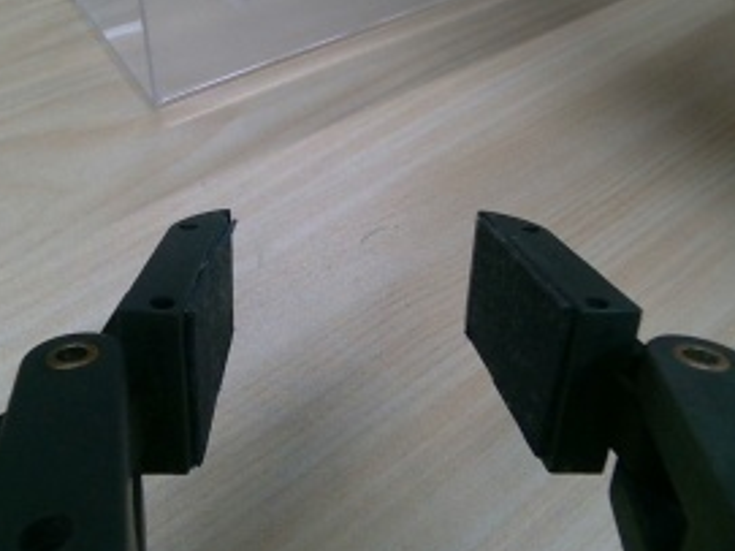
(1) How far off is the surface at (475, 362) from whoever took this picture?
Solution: It's roughly 14.8cm from the lens.
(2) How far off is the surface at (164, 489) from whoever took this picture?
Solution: It's roughly 11.9cm from the lens.
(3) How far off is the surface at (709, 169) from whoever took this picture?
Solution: It's roughly 20.3cm from the lens.
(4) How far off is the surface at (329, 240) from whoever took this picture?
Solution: It's roughly 15.9cm from the lens.
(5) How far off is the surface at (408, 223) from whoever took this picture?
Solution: It's roughly 16.7cm from the lens.
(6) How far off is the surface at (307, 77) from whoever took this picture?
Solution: It's roughly 19.1cm from the lens.
